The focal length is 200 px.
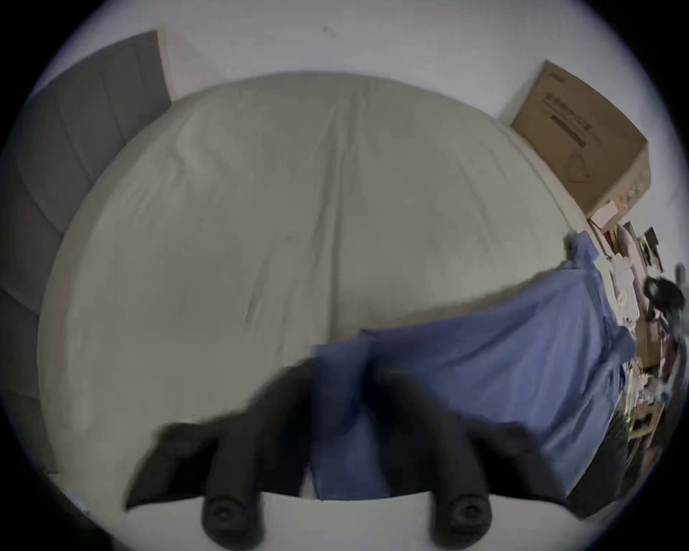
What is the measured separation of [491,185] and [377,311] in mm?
261

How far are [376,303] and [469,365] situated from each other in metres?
0.080

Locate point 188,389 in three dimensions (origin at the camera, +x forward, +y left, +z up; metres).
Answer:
(0.092, 0.100, -0.072)

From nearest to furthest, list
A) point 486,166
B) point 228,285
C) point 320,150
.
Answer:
point 228,285 < point 320,150 < point 486,166

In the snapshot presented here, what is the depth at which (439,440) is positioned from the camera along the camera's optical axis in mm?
44

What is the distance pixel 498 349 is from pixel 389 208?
15.0 cm

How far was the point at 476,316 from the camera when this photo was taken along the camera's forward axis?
0.416ft

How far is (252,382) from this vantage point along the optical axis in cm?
10.2

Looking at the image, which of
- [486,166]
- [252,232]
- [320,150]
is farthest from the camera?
[486,166]

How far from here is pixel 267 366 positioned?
0.107 meters

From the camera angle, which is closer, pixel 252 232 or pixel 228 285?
pixel 228 285

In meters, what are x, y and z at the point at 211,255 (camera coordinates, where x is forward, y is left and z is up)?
(0.135, 0.102, 0.016)

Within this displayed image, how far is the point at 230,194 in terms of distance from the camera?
0.536ft

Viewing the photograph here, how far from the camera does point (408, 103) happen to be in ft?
1.177

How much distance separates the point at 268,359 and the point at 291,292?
0.045m

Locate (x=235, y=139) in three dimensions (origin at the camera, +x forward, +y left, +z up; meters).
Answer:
(0.213, 0.150, 0.188)

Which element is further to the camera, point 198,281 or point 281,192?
point 281,192

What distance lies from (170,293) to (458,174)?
0.333 meters

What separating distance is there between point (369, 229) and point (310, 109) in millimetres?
285

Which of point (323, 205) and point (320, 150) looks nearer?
point (323, 205)

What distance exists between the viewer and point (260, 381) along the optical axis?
103 mm

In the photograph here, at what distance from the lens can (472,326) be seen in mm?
124

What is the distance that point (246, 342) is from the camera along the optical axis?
0.112 m
